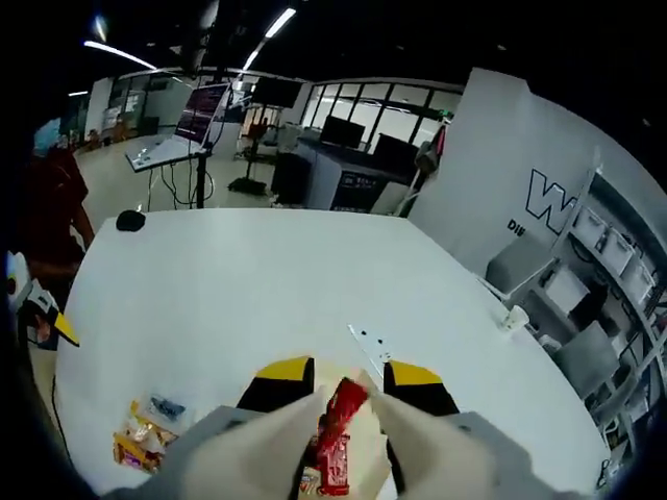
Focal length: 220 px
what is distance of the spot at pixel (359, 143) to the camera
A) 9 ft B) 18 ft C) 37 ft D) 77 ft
A) 9 ft
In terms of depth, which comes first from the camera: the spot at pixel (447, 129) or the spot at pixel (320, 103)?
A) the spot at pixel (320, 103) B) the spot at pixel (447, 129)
B) the spot at pixel (447, 129)
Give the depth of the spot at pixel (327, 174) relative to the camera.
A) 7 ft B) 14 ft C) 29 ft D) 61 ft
A) 7 ft
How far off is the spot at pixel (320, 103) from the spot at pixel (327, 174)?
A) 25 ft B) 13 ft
B) 13 ft
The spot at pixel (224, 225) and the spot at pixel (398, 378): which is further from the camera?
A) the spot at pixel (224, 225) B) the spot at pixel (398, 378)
A) the spot at pixel (224, 225)
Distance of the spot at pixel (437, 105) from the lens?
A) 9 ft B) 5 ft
A) 9 ft
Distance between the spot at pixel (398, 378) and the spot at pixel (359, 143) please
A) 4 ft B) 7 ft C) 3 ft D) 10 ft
D) 10 ft
